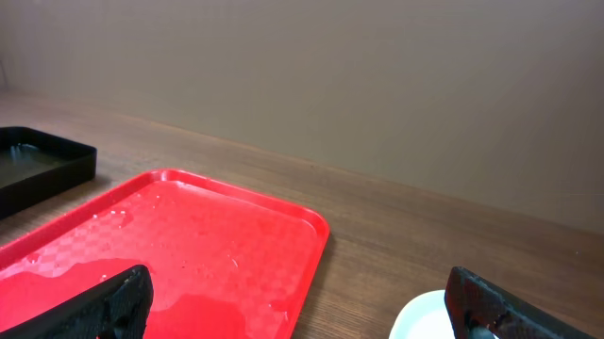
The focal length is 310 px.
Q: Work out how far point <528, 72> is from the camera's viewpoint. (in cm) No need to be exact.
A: Somewhere near 48 centimeters.
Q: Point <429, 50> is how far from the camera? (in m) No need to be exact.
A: It's about 0.51 meters away.
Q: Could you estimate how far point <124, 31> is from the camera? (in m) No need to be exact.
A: The camera is 0.66 meters from point <124, 31>.
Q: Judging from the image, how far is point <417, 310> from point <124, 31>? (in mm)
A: Around 759 millimeters, point to point.
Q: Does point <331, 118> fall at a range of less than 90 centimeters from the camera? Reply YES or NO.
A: YES
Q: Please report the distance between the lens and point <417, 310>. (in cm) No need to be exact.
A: About 30 centimeters.
